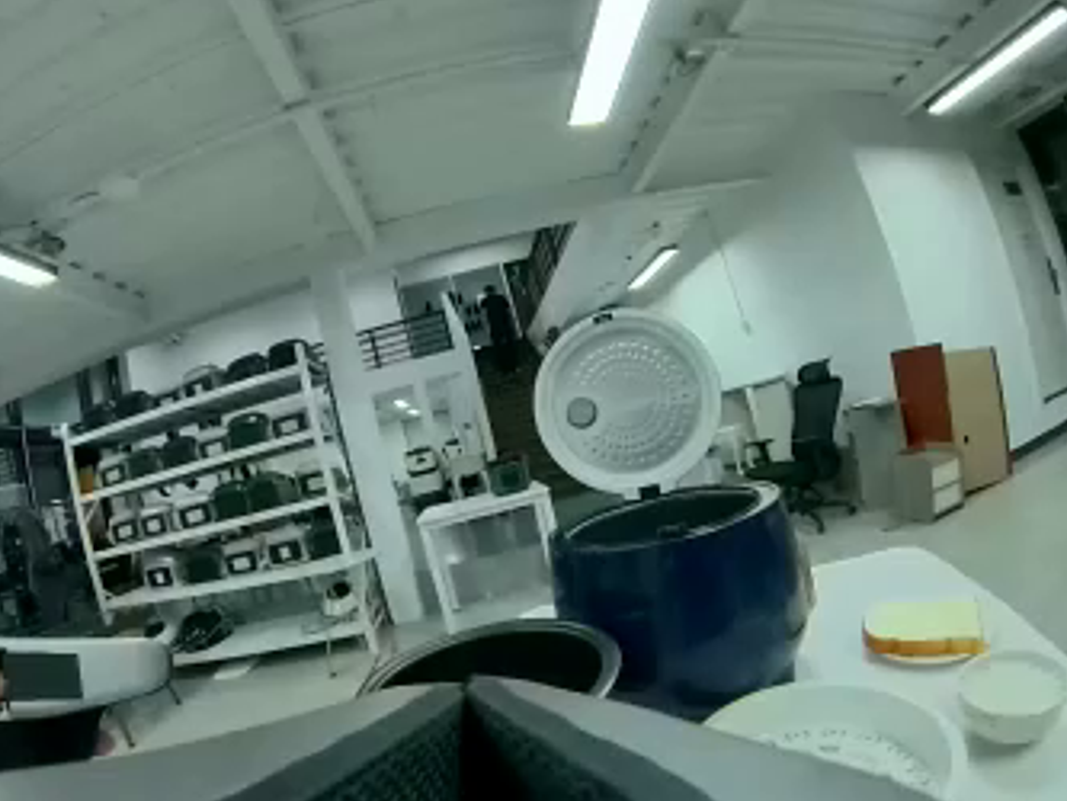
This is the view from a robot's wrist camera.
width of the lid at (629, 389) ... 27 centimetres
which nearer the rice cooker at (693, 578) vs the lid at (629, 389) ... the rice cooker
